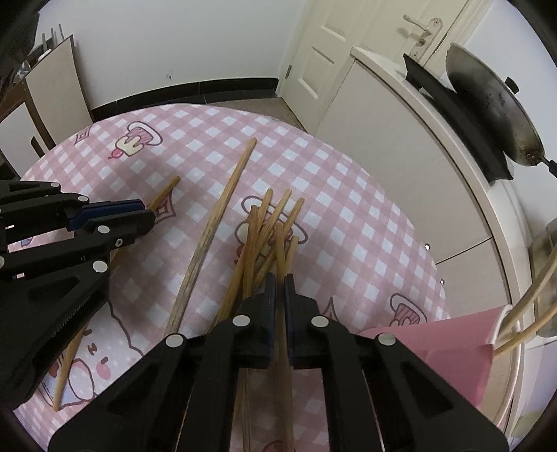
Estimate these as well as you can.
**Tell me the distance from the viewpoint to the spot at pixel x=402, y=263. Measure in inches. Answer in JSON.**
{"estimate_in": 7}

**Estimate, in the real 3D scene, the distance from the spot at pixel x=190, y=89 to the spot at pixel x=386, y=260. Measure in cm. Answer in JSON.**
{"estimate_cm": 153}

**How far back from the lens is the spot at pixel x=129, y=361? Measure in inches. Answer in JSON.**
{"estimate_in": 4}

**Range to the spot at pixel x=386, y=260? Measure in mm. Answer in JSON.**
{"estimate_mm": 171}

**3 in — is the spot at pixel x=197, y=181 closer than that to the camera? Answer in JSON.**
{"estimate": false}

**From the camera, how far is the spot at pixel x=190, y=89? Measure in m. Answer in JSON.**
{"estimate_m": 1.15}

